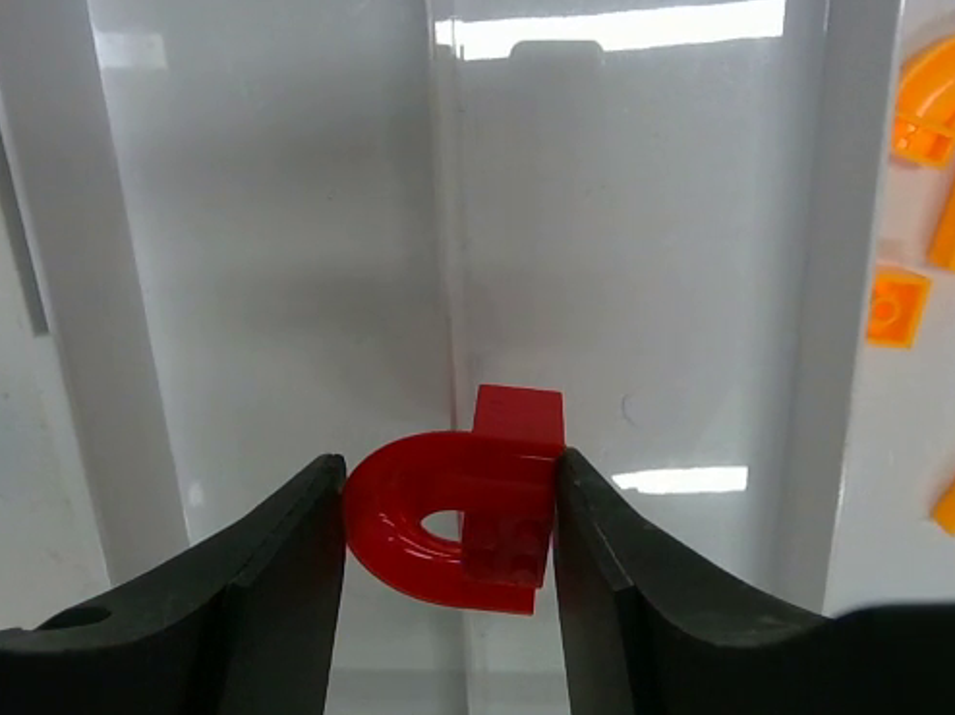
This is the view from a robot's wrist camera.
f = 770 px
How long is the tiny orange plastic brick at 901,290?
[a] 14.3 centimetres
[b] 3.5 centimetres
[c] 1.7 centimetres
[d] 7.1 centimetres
c

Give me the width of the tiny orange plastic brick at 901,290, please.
1.1 centimetres

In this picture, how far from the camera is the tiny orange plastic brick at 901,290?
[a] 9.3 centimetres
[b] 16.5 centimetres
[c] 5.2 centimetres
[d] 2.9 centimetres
b

